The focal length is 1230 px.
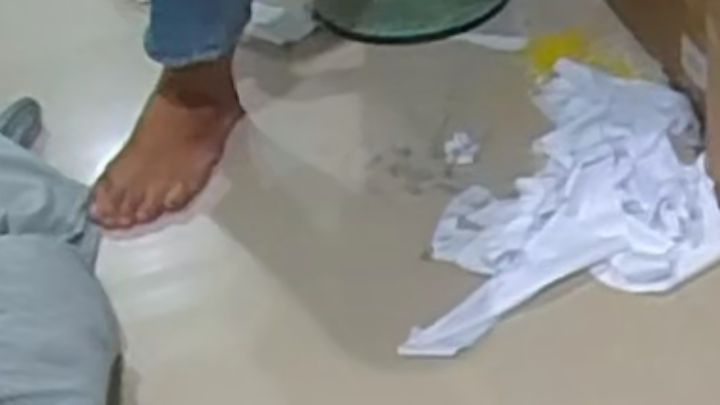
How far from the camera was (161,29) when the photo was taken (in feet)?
3.724

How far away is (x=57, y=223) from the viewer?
1188 millimetres

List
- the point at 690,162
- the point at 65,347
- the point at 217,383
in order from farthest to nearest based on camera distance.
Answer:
the point at 690,162, the point at 217,383, the point at 65,347

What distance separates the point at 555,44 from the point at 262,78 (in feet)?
1.108

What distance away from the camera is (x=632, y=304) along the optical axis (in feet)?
3.521

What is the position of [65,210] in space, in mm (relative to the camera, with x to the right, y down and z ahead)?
(-288, 7, 1207)

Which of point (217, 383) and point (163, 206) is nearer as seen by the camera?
point (217, 383)

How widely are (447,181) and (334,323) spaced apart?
199 mm

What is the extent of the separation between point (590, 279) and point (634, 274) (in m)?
0.038

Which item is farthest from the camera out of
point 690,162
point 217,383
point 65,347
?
point 690,162

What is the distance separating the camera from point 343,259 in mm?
1188

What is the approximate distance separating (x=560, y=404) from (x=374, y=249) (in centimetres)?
24.1

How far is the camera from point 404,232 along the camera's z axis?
1205mm

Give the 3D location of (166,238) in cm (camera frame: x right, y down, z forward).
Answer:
(-18.7, 3.4, 119.5)

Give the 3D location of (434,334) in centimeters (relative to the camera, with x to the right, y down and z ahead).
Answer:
(6.4, 11.3, 105.8)

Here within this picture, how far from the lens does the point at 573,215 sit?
1.146 meters

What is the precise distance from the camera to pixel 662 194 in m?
1.145

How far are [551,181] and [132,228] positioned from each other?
1.351 ft

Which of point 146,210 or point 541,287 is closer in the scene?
point 541,287

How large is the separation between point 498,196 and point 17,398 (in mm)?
488

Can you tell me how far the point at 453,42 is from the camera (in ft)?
4.700

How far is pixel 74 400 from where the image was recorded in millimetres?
943

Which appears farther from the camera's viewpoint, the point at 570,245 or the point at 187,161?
the point at 187,161
